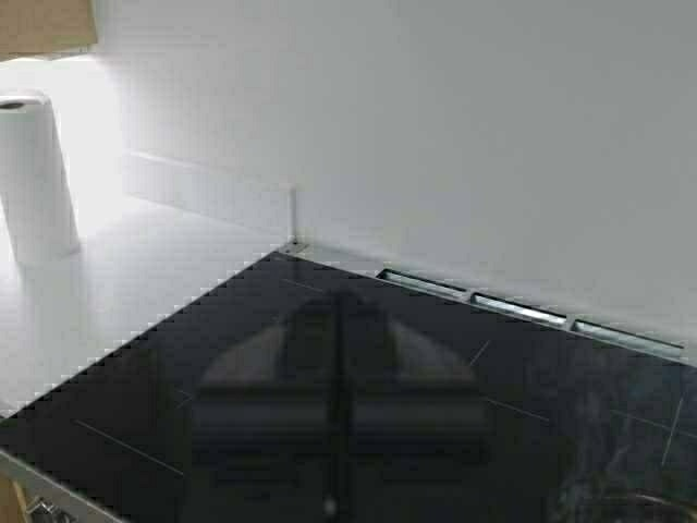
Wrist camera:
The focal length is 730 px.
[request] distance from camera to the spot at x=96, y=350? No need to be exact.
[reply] 79 cm.
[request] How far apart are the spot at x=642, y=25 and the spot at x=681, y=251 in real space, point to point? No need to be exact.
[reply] 25 cm.
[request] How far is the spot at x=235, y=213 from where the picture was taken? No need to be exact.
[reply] 103 cm.
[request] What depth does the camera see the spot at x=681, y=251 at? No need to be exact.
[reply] 81 cm.
